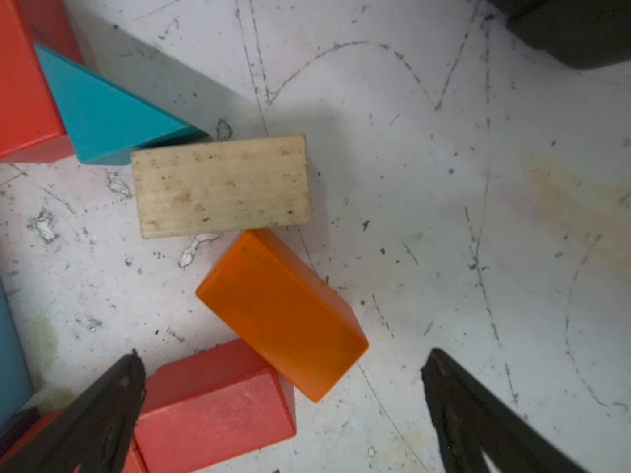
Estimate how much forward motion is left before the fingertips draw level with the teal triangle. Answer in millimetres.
37 mm
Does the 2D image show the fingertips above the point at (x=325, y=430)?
Yep
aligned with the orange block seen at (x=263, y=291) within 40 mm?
Yep
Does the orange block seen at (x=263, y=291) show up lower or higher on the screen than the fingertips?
Higher
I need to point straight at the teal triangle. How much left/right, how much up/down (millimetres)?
Left by 57 mm; up by 65 mm
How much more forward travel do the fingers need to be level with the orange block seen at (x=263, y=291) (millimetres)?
19 mm
